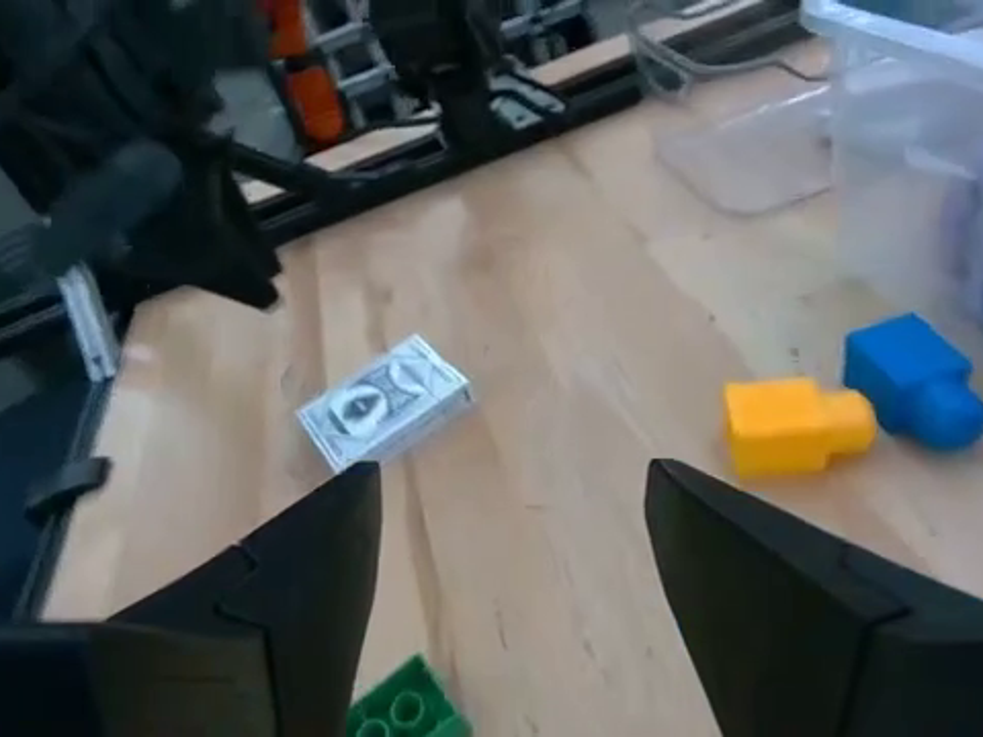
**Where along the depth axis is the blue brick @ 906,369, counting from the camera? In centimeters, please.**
Around 27.9 centimeters.

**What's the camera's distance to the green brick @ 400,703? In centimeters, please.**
I'd say 25.5 centimeters.

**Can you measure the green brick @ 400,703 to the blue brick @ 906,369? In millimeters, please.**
The distance is about 251 millimeters.

